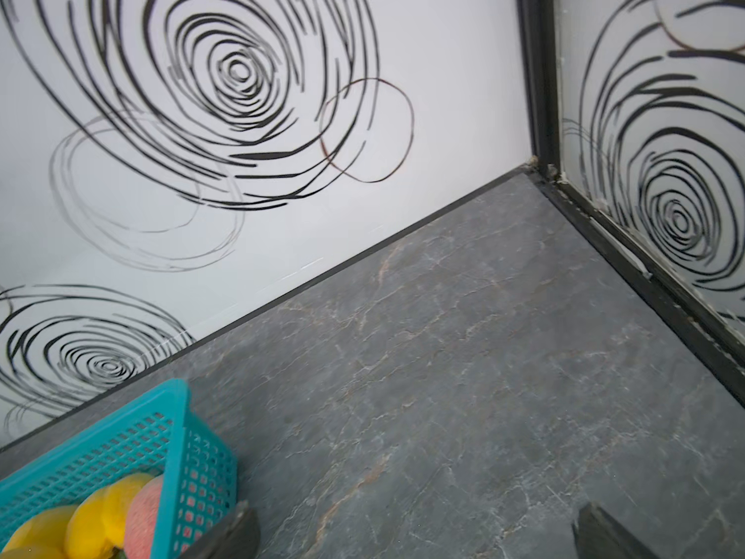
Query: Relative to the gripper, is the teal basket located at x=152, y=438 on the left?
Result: yes
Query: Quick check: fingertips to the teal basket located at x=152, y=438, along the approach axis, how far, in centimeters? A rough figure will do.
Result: The teal basket located at x=152, y=438 is 18 centimeters ahead.
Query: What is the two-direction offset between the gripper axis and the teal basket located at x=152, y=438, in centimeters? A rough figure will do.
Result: Move 28 centimeters left and 19 centimeters down.
